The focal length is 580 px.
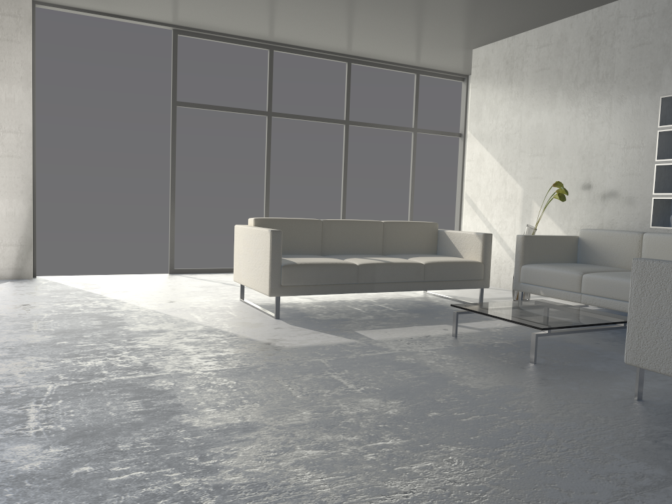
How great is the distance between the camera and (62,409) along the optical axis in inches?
81.9

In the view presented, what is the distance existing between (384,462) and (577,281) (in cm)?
279

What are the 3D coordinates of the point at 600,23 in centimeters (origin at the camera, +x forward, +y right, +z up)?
(484, 220, 190)

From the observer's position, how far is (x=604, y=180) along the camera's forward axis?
4.81 m

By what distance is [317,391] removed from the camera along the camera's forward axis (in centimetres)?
238

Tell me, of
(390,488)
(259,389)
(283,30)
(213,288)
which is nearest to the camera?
(390,488)

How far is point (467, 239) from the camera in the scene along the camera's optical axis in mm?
4776

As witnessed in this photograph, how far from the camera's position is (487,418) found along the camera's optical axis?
2.15m

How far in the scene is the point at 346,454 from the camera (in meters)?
1.79

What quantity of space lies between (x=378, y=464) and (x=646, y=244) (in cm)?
335

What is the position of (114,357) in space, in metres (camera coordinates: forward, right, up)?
(2.78, -1.06, -0.51)

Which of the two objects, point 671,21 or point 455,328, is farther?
point 671,21

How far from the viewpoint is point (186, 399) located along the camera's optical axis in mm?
2224

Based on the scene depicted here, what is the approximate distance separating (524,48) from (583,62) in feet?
2.50

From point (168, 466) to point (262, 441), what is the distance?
0.32 meters

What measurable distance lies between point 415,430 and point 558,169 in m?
3.90

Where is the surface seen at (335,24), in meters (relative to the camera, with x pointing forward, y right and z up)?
(5.58, -0.01, 2.18)

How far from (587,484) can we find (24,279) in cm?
508

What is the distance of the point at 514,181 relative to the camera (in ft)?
18.8

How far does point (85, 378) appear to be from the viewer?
2.44 metres

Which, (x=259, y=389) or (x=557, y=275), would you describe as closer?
(x=259, y=389)

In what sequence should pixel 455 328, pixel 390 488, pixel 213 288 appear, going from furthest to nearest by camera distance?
pixel 213 288, pixel 455 328, pixel 390 488

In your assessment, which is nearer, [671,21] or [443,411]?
[443,411]
